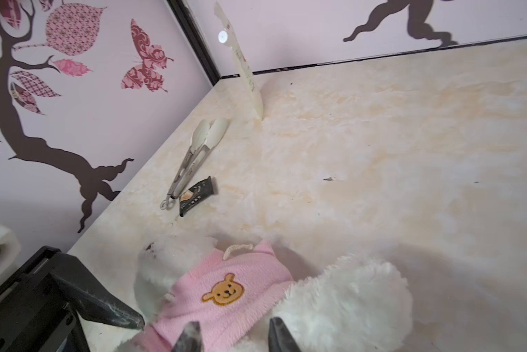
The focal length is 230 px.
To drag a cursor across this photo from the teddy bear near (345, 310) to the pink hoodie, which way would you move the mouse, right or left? left
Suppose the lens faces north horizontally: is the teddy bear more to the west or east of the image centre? east
